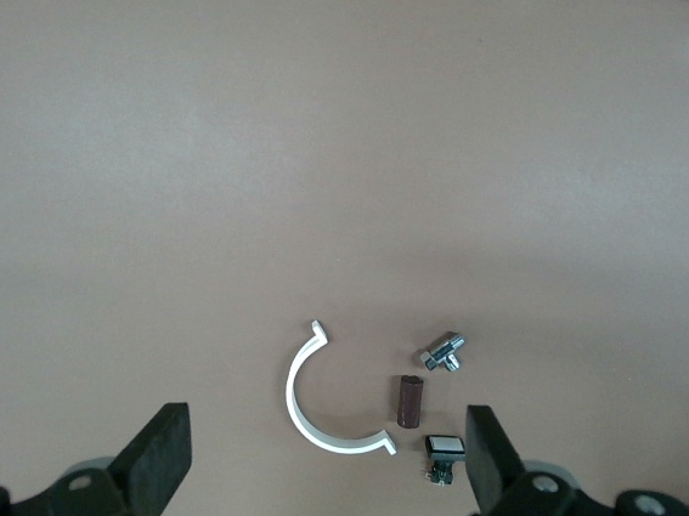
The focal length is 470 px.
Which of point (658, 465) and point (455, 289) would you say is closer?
point (455, 289)

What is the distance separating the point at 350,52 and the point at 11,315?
1.728 feet

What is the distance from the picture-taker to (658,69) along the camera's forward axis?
57.7 cm

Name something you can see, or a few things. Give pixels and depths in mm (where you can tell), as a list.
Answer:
- brown block (410, 401): 595 mm
- white half-ring (304, 425)
- metal fitting (444, 353): 593 mm

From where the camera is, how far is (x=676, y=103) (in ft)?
1.911

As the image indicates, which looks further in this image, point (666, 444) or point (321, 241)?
point (666, 444)

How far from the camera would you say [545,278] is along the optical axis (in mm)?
605

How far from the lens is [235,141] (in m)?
0.572

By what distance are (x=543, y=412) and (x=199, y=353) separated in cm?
46.2

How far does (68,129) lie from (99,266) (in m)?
0.167

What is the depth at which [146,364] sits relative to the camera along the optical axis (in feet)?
1.978

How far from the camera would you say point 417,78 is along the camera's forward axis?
1.868 feet

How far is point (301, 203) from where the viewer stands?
1.916 ft

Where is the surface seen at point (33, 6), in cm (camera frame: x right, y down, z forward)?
(-35.8, -29.0, 54.6)

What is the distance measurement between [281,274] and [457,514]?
409 mm

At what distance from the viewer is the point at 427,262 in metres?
0.598

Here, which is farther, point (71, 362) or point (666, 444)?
point (666, 444)

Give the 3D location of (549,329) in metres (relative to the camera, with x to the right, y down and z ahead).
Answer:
(0.272, 0.095, 0.614)
